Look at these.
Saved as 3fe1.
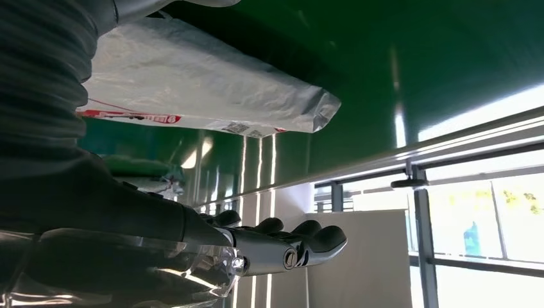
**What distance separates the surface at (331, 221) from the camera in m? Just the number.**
4.0

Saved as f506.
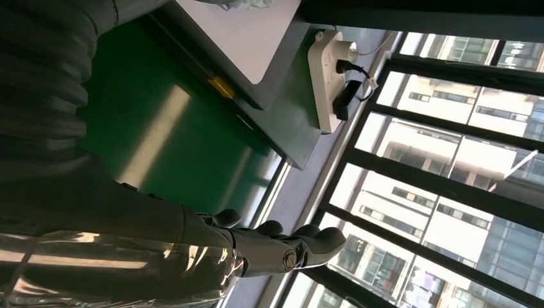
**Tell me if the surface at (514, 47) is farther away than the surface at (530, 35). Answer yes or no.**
Yes.

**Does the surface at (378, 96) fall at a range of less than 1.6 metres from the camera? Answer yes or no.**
No.

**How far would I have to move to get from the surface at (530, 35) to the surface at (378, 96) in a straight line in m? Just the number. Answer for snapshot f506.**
3.4

